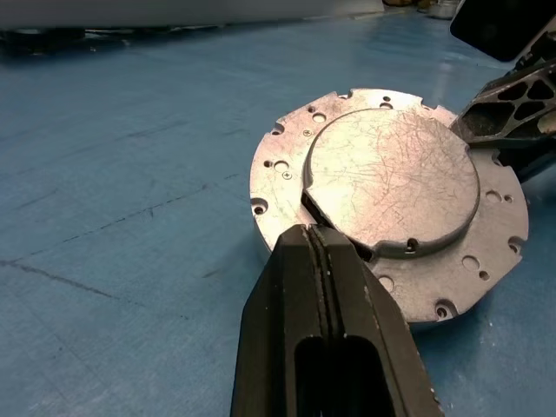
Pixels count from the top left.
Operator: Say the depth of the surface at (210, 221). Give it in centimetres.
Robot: 16.5 centimetres
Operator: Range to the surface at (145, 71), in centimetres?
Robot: 37.8 centimetres
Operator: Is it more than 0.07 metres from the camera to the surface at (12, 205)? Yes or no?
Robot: yes
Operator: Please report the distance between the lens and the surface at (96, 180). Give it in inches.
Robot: 7.6 inches
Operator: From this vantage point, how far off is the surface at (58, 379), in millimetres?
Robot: 102 millimetres
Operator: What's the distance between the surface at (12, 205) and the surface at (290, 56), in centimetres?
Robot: 39.2 centimetres
